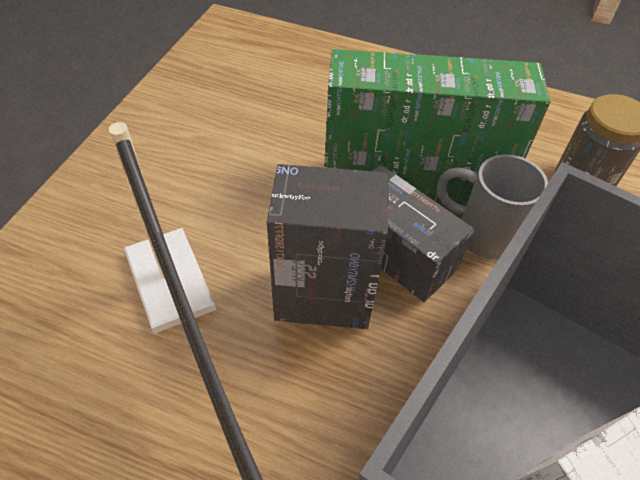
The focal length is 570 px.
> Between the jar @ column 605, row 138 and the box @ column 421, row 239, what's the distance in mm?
239
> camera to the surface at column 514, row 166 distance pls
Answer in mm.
585
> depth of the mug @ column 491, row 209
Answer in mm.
556
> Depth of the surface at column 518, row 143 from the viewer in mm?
569
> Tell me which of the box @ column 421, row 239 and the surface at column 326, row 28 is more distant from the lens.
surface at column 326, row 28
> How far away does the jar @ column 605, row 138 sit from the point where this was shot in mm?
595
